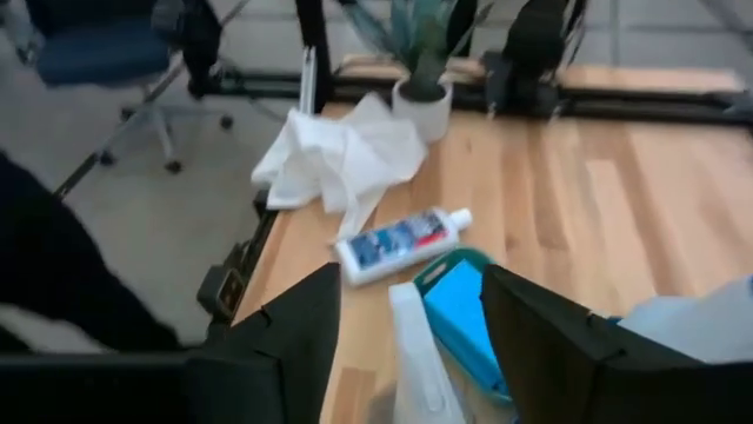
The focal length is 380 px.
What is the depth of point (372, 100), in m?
0.655
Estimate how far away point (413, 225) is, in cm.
49.3
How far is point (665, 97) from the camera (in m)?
0.672
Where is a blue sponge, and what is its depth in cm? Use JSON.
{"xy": [451, 299], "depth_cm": 38.5}
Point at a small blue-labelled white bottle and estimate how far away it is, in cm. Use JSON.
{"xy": [385, 249], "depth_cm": 47.1}
